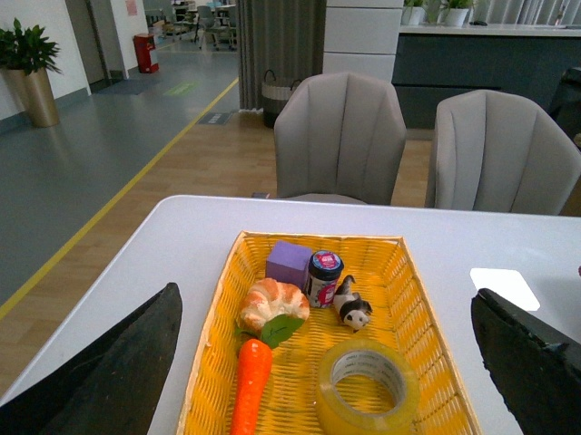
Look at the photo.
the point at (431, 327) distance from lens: 18 in.
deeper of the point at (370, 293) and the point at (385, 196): The point at (385, 196).
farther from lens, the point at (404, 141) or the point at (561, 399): The point at (404, 141).
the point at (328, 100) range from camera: 46 in.
